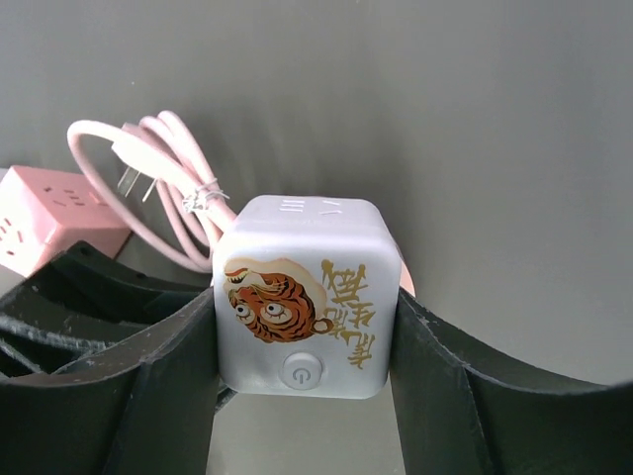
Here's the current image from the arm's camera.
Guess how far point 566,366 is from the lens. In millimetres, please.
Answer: Roughly 194 millimetres from the viewpoint.
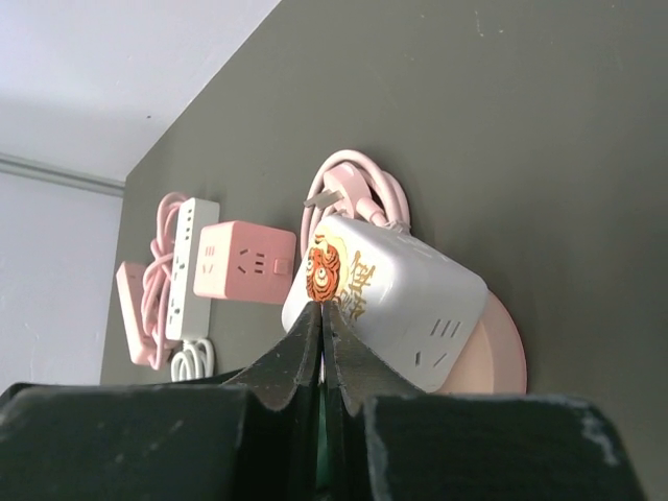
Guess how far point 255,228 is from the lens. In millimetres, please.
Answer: Roughly 316 millimetres from the viewpoint.
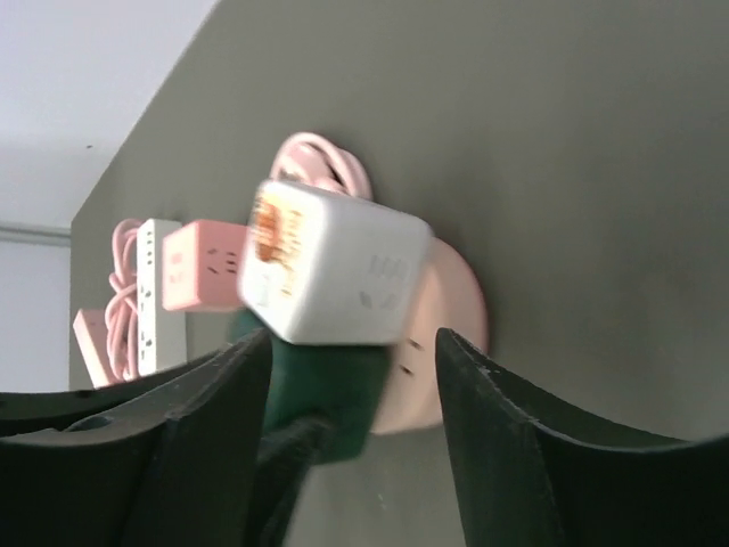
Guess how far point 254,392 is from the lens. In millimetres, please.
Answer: Roughly 124 millimetres from the viewpoint.
